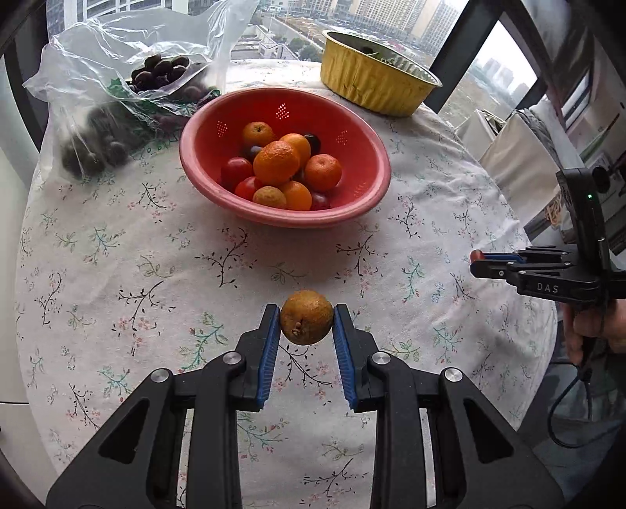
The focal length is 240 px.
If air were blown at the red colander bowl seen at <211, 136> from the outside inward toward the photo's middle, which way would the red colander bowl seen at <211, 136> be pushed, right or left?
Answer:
right
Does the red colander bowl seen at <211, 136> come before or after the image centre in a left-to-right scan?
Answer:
before
